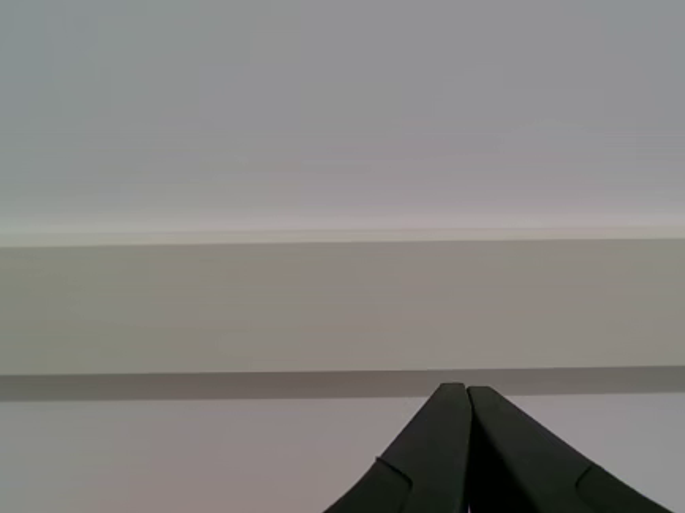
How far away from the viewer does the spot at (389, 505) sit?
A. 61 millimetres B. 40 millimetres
A.
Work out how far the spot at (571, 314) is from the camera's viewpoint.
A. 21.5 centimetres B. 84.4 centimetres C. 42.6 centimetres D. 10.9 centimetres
C.
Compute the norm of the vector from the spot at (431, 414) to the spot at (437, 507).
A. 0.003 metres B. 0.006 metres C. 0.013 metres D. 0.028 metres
D.
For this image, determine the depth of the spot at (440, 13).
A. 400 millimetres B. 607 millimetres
A.
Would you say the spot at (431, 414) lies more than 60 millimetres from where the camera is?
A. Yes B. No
A.
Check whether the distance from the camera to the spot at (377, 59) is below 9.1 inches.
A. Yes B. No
B.
